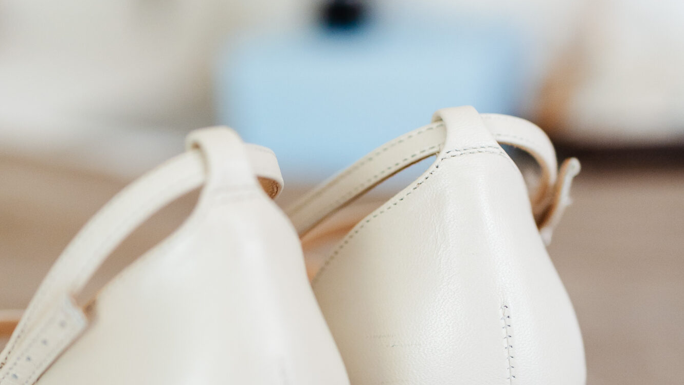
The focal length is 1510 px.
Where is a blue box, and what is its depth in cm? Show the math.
Position in the image: (363, 85)
Edges: (218, 108), (526, 58)
Span in the image = √((526 - 218)² + (108 - 58)²) = 312 px
Real span ≈ 20.3 cm
Depth = focal length · real span / span in the image = 1510 · 20.3 / 312 = 98.2 cm
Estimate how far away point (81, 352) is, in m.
0.316
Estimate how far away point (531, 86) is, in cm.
93.3
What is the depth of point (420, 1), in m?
0.984
